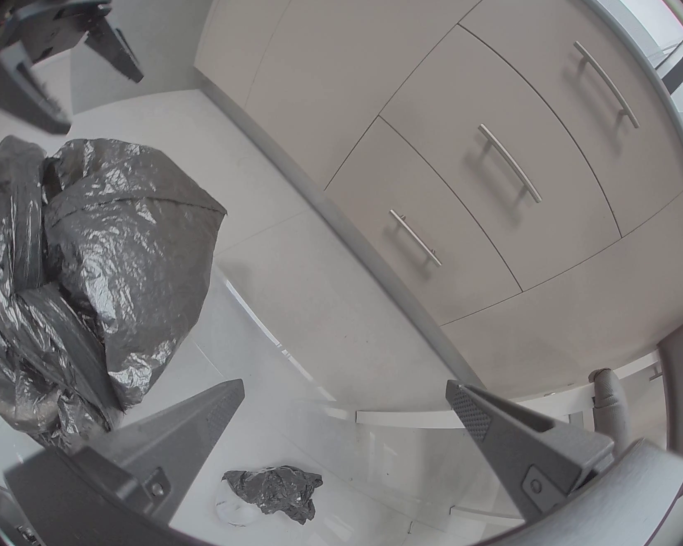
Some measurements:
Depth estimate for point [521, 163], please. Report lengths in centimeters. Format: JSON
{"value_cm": 25.7}

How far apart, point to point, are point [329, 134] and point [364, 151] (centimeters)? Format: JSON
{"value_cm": 9.7}

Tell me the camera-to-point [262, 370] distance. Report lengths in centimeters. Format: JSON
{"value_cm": 36.1}

